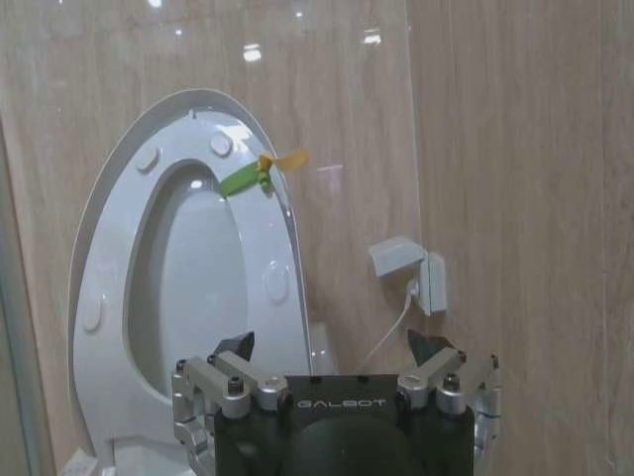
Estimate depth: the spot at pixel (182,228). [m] 0.578 m
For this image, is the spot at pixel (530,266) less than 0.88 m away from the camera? yes
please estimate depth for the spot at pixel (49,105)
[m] 0.834 m
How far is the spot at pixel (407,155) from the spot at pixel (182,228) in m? 0.573 m
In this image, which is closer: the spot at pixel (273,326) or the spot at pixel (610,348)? the spot at pixel (610,348)
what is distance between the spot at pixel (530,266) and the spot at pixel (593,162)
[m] 0.133 m
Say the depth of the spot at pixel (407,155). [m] 0.850 m
